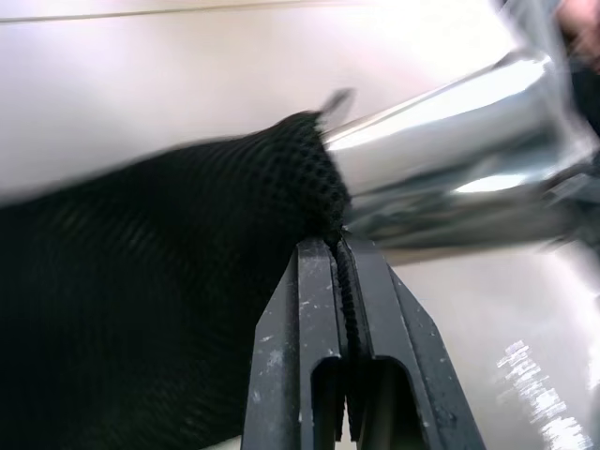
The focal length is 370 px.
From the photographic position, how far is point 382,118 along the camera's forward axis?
0.126 meters

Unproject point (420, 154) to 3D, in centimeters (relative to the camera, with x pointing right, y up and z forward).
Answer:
(2.9, 1.7, 8.8)

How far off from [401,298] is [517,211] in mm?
50

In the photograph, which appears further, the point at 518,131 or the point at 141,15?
the point at 141,15

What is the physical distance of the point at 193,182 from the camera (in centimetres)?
9.2

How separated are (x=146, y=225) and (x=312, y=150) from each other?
0.164 ft

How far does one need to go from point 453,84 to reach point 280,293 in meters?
0.089

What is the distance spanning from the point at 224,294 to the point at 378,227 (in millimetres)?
42

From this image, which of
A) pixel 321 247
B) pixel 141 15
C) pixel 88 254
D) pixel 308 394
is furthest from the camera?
pixel 141 15

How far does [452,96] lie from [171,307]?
0.089 m

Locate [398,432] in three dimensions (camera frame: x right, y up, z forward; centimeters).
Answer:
(1.4, -3.0, 5.3)

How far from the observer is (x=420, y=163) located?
8.9 centimetres

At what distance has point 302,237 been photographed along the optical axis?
0.276 ft

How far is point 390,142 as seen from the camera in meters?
0.089

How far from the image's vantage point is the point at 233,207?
0.088m

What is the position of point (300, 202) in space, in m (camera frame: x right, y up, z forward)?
(0.000, 0.005, 0.084)

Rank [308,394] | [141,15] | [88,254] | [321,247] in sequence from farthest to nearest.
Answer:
1. [141,15]
2. [88,254]
3. [321,247]
4. [308,394]

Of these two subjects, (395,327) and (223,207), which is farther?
(223,207)

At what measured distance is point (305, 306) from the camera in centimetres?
6.0

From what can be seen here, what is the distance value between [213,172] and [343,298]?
0.149 feet

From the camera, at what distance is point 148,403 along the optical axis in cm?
9.3

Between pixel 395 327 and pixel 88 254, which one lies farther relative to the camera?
pixel 88 254

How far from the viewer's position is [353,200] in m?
0.089
